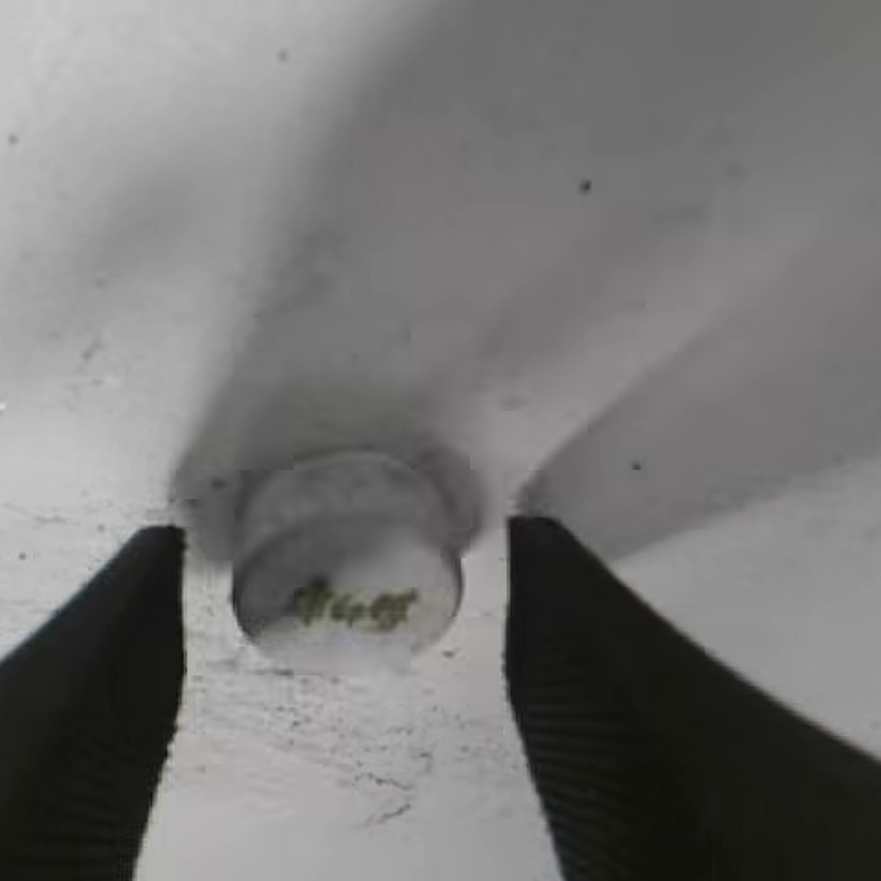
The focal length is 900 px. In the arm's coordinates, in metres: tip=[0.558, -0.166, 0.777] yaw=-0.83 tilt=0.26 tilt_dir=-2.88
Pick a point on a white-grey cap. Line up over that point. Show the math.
White-grey cap: pixel (347, 584)
Where the gripper would land: (347, 595)
Gap right in the image ≈ 0.001 m
Gap up in the image ≈ 0.016 m
Image right, in the arm's axes = (cos(yaw), sin(yaw)) = (cos(-0.83), sin(-0.83)) = (0.675, -0.738)
Image up, in the arm's axes = (-sin(yaw), cos(yaw)) = (0.738, 0.675)
Move = gap right × image right + gap up × image up = 0.001 × (0.675, -0.738) + 0.016 × (0.738, 0.675) = (0.012, 0.010) m
Target = tip + move = (0.558, -0.166) + (0.012, 0.010) = (0.570, -0.156) m
Distance to move = √(0.012² + 0.010²) = 0.016 m
Lined up to begin with (within 0.02 m)? 0.016 < 0.02, so yes
